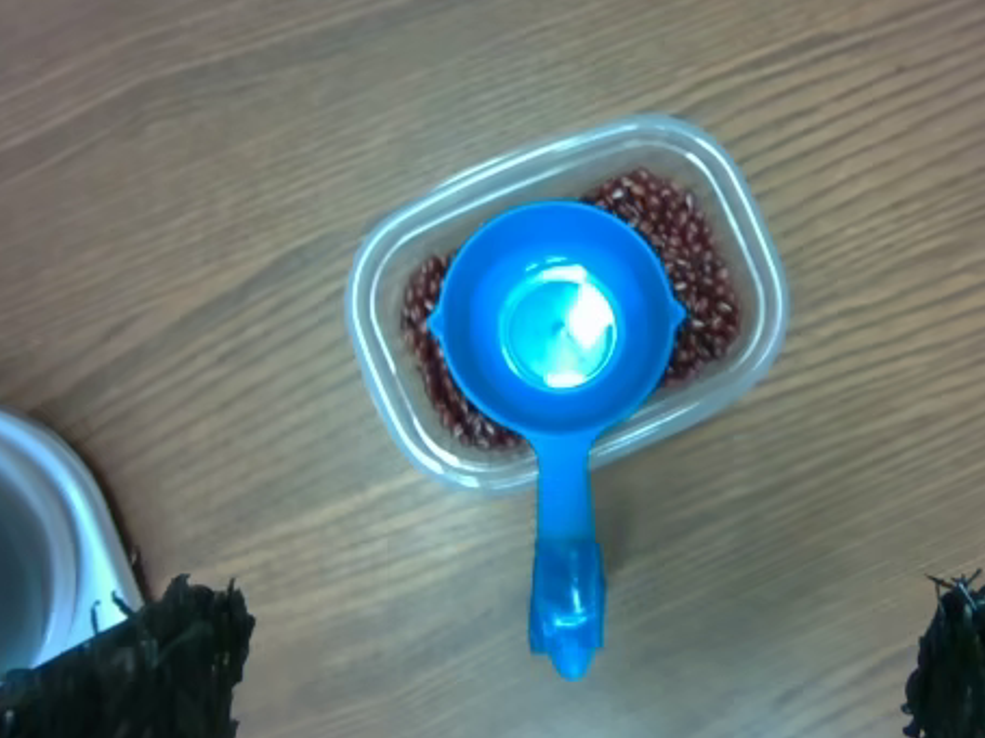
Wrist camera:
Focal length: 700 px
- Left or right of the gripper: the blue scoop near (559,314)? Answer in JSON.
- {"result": "left"}
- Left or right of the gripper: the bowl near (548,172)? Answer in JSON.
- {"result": "left"}
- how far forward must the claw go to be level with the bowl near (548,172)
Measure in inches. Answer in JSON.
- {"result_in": 7.9}
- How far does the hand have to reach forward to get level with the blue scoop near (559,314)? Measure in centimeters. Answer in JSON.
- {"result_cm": 20.6}
